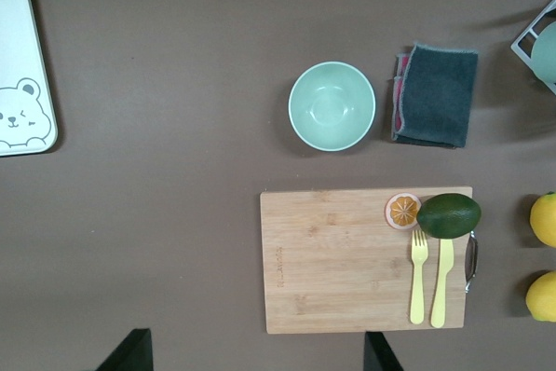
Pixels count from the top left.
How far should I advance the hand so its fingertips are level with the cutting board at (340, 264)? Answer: The cutting board at (340, 264): 40.9 cm.
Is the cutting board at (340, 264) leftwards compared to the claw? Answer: No
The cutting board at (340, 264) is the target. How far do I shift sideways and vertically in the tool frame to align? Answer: Go 10.3 cm to the right and 7.8 cm down.
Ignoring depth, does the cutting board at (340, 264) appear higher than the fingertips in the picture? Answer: Yes.
